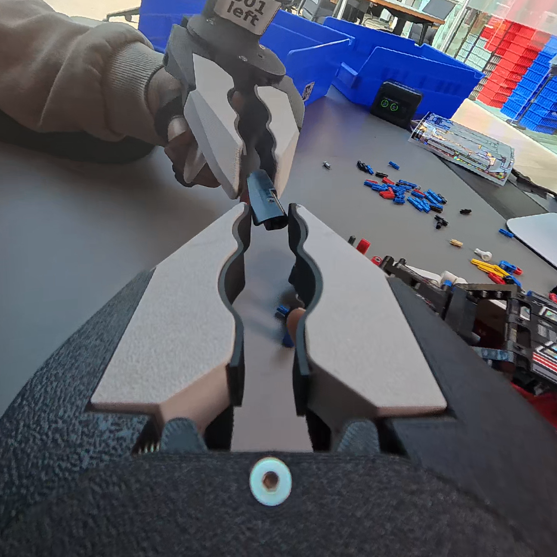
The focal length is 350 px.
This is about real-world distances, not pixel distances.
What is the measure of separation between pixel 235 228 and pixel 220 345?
0.159ft

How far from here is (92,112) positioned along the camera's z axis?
0.271m

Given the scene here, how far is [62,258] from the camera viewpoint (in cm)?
22.3

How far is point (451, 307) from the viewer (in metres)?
0.216

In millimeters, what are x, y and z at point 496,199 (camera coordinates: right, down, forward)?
(307, -118, 487)

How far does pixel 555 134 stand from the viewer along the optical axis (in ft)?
14.105

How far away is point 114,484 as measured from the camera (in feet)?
0.172

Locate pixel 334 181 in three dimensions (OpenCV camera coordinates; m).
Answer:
(0.064, -0.119, 0.397)

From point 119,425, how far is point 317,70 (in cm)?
55.0

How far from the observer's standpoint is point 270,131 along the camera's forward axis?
183 mm

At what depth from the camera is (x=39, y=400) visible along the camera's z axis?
2.60 inches

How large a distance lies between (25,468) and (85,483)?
1.3cm

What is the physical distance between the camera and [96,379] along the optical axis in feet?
0.228

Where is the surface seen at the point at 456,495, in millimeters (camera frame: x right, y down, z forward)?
(25, 29, 53)

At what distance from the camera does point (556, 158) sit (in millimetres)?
3476
